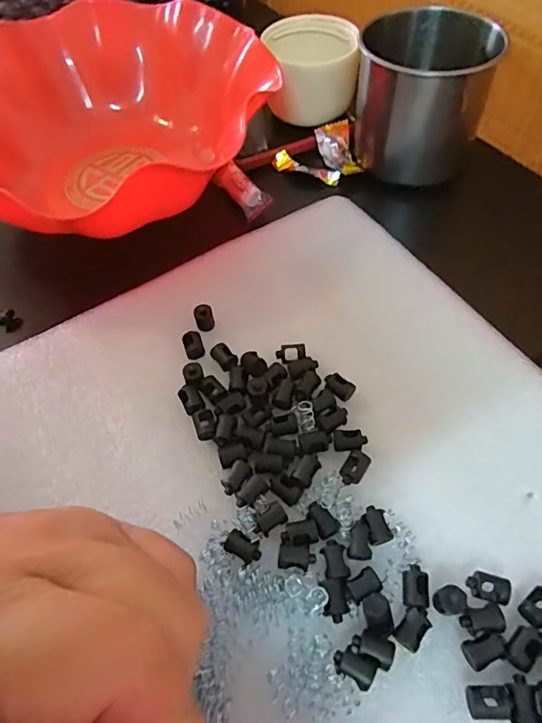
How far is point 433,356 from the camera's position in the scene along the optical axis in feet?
0.82

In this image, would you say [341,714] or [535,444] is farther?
[535,444]

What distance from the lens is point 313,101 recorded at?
1.101 ft

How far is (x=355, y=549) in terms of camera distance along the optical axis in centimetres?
19.3

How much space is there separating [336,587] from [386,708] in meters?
0.04

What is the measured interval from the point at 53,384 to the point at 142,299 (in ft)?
0.22

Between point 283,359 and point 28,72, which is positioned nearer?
point 283,359

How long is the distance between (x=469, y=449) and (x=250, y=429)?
3.97 inches

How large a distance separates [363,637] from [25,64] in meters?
0.41

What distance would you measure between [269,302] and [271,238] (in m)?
0.05

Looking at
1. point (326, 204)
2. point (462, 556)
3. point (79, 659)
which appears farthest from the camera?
point (326, 204)

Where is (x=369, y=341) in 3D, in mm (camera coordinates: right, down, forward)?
(51, -11, 255)

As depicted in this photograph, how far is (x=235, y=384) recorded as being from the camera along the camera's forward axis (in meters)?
0.23

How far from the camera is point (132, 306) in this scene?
274 millimetres

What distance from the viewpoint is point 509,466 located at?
0.719 feet

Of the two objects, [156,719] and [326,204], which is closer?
[156,719]

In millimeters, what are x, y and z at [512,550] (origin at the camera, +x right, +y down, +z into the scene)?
(99, 77, 200)

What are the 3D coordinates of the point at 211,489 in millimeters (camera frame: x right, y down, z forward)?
(-26, 56, 214)

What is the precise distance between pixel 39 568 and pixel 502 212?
1.143ft

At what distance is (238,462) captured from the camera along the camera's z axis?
21.3cm

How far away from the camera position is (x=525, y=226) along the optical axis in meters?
0.34

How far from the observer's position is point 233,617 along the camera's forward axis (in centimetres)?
18.5

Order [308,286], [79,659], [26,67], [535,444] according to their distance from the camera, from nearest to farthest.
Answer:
[79,659]
[535,444]
[308,286]
[26,67]
